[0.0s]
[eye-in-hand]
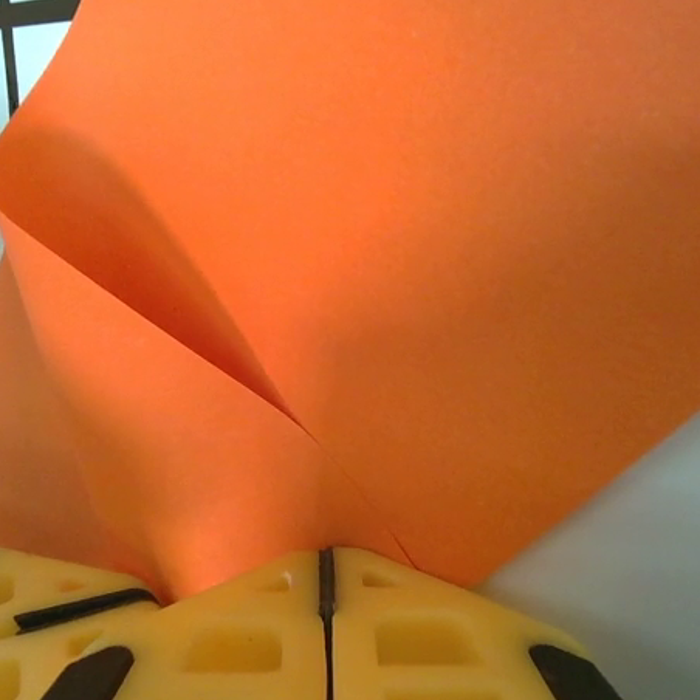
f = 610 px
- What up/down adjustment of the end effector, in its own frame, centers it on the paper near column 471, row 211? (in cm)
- up by 6 centimetres
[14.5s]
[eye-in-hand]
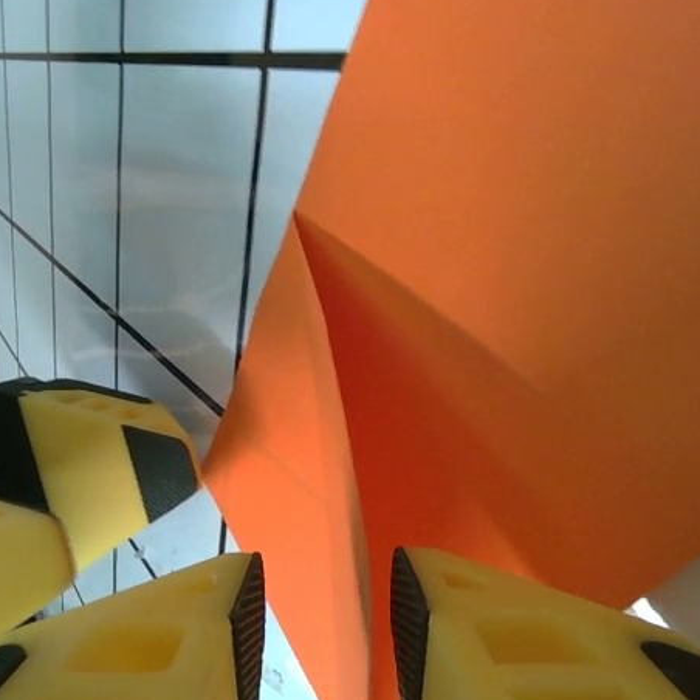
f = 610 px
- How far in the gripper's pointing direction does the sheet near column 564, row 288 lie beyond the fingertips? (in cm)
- approximately 2 centimetres
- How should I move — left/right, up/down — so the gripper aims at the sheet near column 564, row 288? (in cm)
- right by 4 centimetres, up by 4 centimetres
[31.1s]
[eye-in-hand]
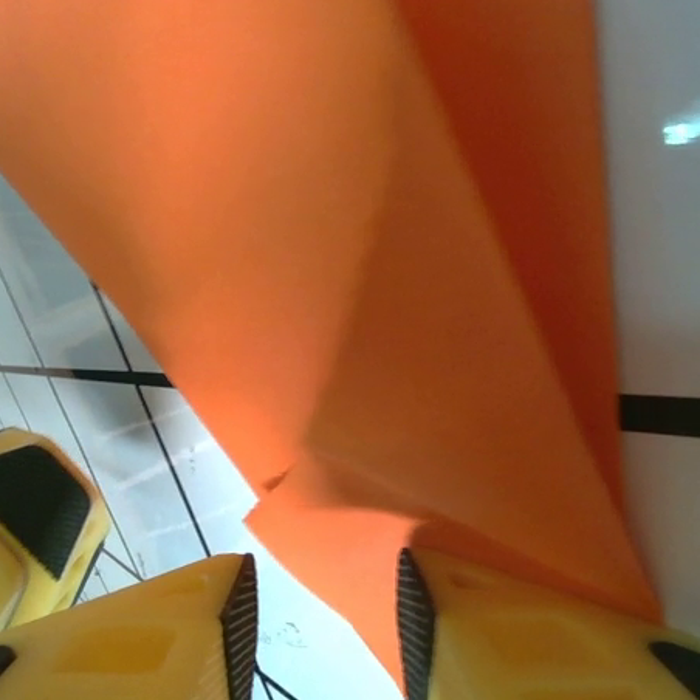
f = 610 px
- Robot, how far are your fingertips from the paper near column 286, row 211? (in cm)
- approximately 6 centimetres
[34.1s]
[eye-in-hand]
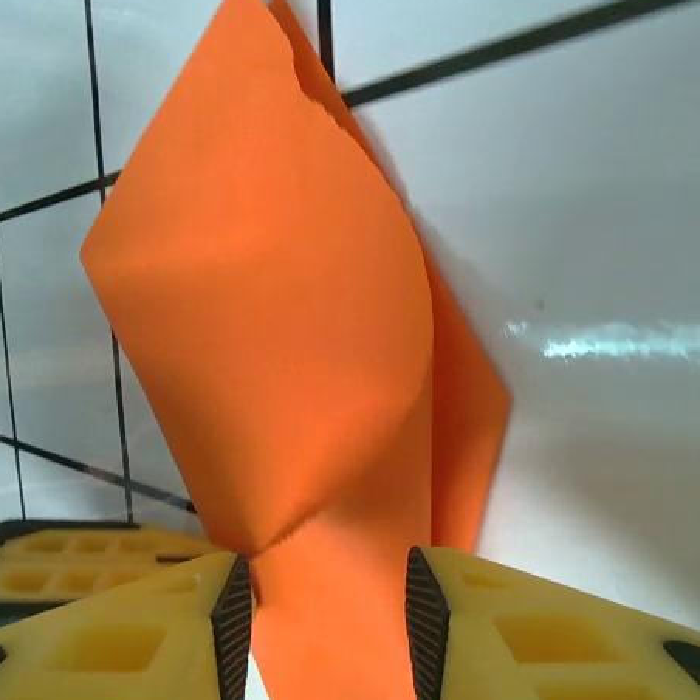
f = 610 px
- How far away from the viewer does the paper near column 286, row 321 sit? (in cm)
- approximately 14 centimetres
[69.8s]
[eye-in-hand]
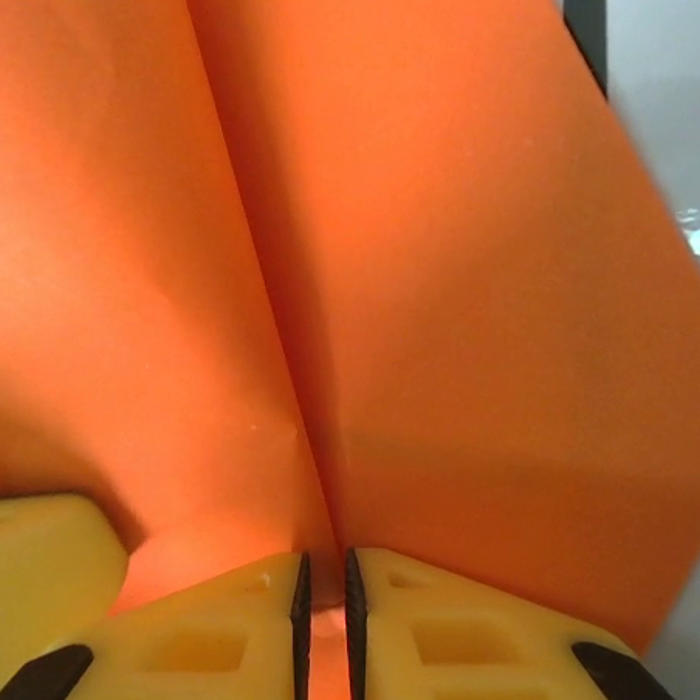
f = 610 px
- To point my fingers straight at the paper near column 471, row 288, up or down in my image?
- up
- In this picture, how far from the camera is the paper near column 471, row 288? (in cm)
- approximately 7 centimetres
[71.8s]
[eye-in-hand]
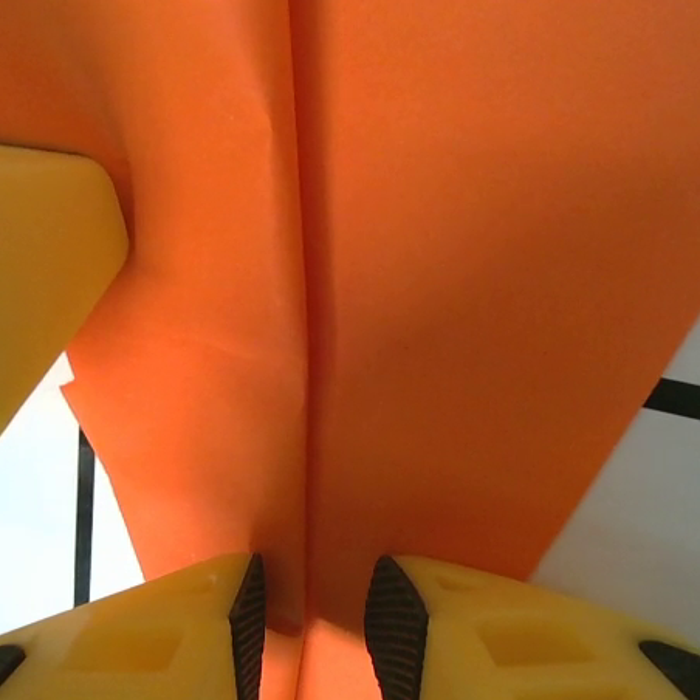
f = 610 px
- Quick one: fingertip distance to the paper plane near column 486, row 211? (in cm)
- approximately 6 centimetres
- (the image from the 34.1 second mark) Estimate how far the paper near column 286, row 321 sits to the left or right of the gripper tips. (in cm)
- left by 1 centimetre
